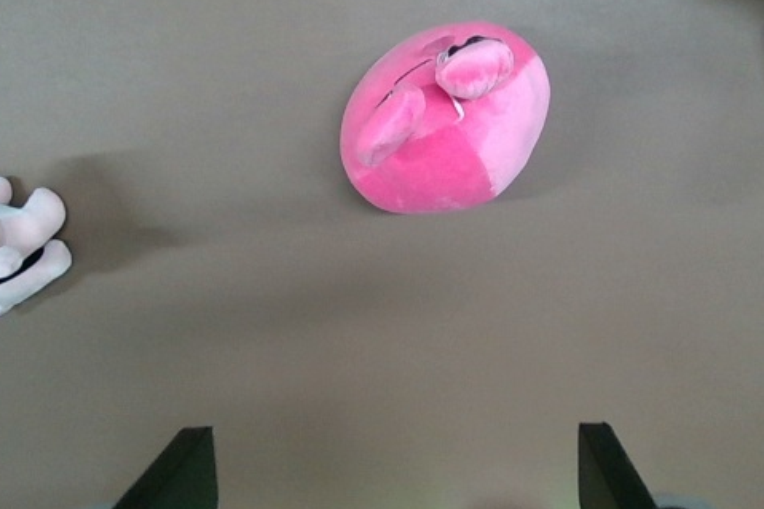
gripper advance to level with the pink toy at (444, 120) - 290mm
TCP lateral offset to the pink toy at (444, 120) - 17mm right
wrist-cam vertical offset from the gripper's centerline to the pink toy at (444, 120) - 92mm up
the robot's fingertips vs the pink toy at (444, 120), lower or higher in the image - lower
